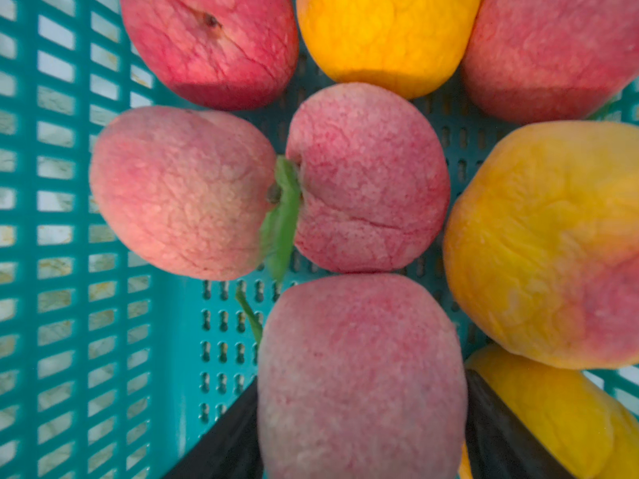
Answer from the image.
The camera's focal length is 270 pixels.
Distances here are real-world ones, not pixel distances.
The estimated distance from the spot at (x=66, y=429) to the spot at (x=216, y=252) is 8.4 cm.
Between the spot at (x=66, y=429) and the spot at (x=425, y=168), the one that comes first in depth is the spot at (x=425, y=168).
The camera is separated from the spot at (x=332, y=135) by 7.7 cm.
From where the picture was taken, the spot at (x=502, y=362) is about 9.5 cm away.
The camera's distance to the spot at (x=631, y=415) comes out to 7.7 cm.
The camera's distance to the spot at (x=182, y=136) comes out to 8.3 cm.
The real-world distance between the spot at (x=182, y=136) and the spot at (x=332, y=135) is approximately 4.3 cm.
